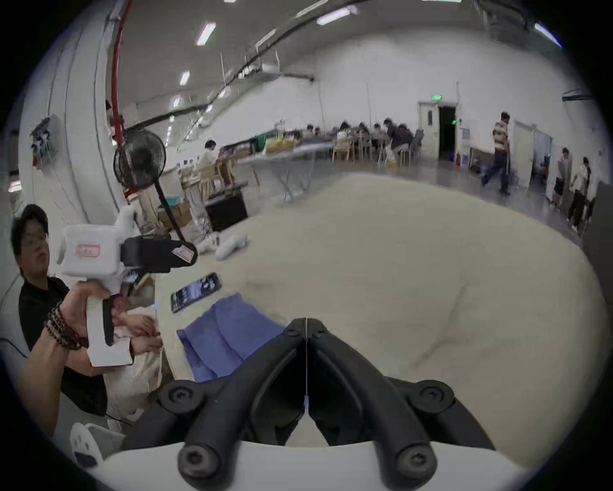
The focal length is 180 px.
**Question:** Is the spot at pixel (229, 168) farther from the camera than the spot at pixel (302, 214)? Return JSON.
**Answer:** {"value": true}

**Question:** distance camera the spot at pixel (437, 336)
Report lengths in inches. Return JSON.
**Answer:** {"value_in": 10.1}

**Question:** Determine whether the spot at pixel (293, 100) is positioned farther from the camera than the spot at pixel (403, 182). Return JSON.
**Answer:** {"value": true}

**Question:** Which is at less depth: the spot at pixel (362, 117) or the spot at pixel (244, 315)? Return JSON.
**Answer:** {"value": "spot at pixel (244, 315)"}

